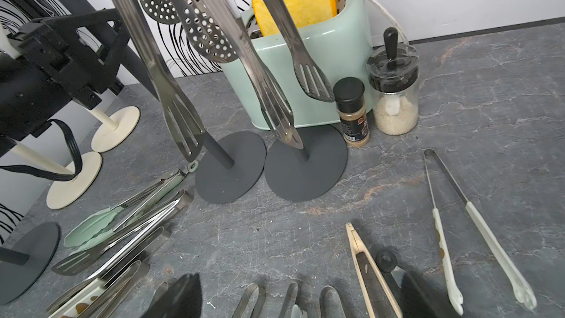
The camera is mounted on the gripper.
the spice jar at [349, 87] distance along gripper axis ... 26.1 cm
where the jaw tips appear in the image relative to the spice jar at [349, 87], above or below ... below
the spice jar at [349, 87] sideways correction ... right 6.1 cm
